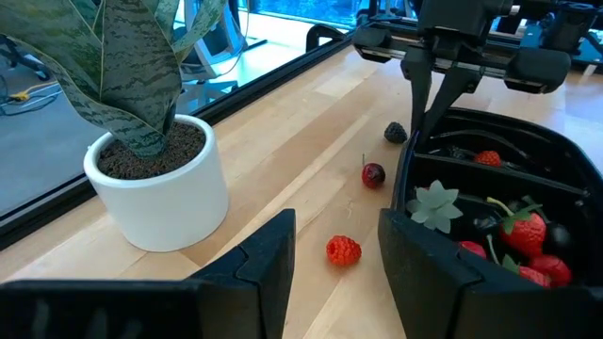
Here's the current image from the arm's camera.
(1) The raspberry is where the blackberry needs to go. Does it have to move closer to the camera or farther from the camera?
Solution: closer
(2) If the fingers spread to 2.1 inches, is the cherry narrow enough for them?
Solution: Yes
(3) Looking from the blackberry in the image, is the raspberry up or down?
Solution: down
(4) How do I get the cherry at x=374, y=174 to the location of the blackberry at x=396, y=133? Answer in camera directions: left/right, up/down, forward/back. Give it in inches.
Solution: 1.5 right, 1.9 up, 2.3 forward
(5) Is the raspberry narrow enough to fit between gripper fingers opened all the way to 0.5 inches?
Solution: No
